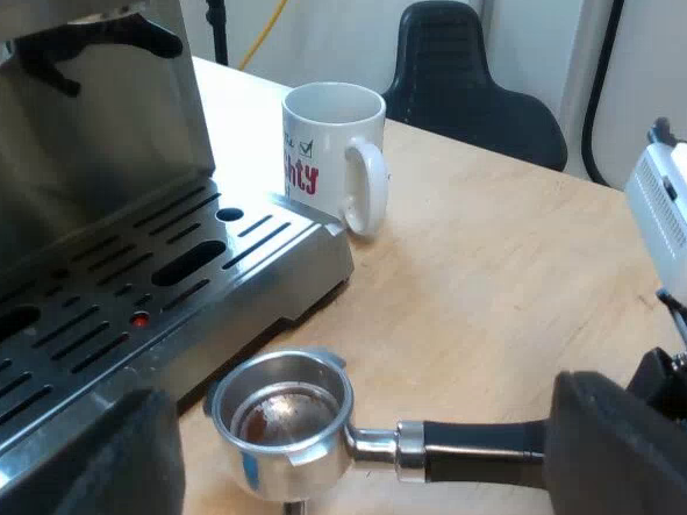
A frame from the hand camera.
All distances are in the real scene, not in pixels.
1. Compute the norm of the vector from the spot at x=280, y=52 to the spot at x=315, y=68. Roughly is fine.
0.11 metres
2. Looking at this photo, what's the depth of the spot at x=405, y=412? Roughly is fine.
0.42 metres
3. Tell me whether the spot at x=514, y=214 is closer to the camera than the spot at x=593, y=450. Write 1 for yes and 0 for no.
0
4. What is the distance between the camera and the spot at x=376, y=142? Roughly is fine.
0.54 metres
5. Tell me how far into the scene the spot at x=539, y=278 sits, measured from the camera. Roughly is fine.
0.53 metres
6. In this picture, how far from the camera is the spot at x=315, y=68? Roughly is fine.
1.68 metres
7. distance the spot at x=405, y=412 and the spot at x=539, y=278
Roughly is fine.
0.18 metres
